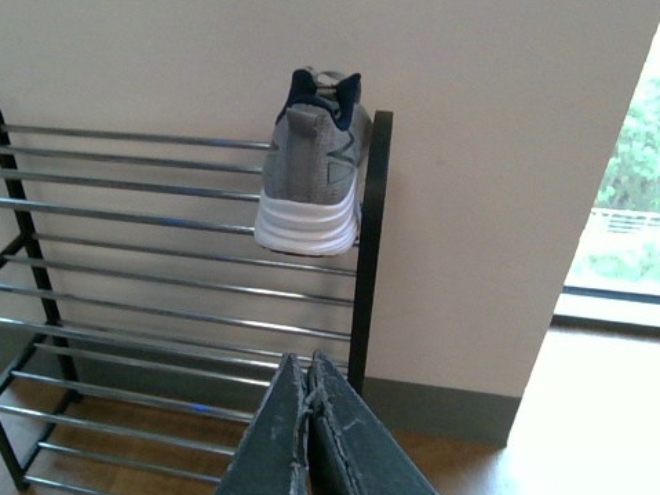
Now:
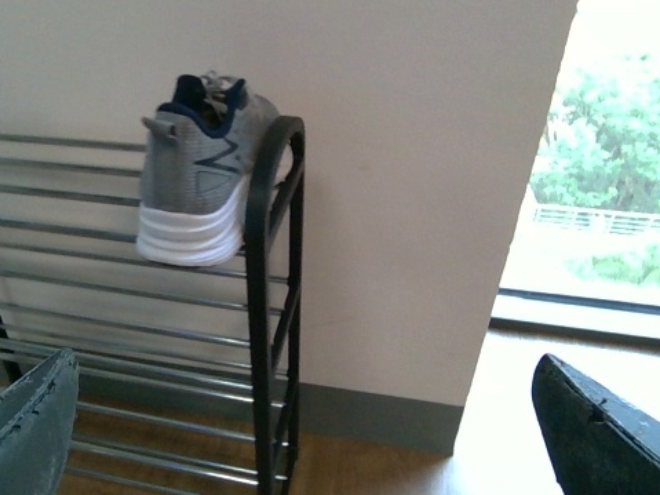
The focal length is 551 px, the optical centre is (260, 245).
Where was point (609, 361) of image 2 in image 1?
[608, 361]
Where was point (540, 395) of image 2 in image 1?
on the gripper
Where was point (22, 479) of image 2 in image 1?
on the gripper
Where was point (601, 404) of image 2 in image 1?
on the gripper
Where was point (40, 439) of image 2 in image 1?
on the gripper
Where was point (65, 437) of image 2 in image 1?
on the gripper
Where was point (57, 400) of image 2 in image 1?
on the gripper
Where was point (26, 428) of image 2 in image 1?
on the gripper
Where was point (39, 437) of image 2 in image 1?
on the gripper
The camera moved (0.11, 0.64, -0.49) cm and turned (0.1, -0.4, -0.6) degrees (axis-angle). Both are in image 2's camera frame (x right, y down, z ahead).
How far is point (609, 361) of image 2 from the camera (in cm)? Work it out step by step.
Match in image 1: (608, 361)
Lens distortion: small
With the camera's turn undone = (608, 361) rotated by (-0.1, 0.4, 0.6) degrees = (612, 366)
Shift in y = 366 - 361 = 5 px, too small to triangulate
Depth ~ 103.5 cm
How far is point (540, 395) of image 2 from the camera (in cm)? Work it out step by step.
Match in image 1: it moves with the camera, so can't triangulate
Depth ~ 9.7 cm
